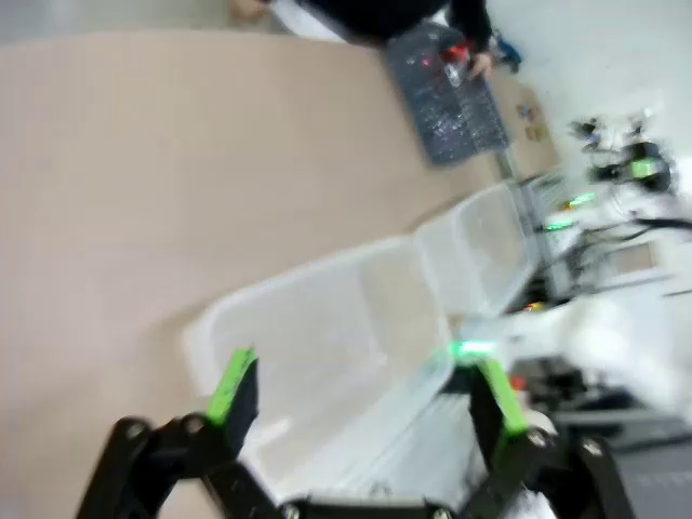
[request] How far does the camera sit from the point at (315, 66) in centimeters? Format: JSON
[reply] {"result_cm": 60.0}
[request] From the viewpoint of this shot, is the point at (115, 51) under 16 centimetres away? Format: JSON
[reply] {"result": false}
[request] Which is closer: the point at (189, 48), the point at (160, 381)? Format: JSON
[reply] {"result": "point at (160, 381)"}
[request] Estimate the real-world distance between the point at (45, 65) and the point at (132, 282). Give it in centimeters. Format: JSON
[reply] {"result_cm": 27.6}
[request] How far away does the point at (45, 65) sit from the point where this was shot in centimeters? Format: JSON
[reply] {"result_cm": 30.4}
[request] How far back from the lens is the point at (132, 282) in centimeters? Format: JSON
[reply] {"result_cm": 35.5}
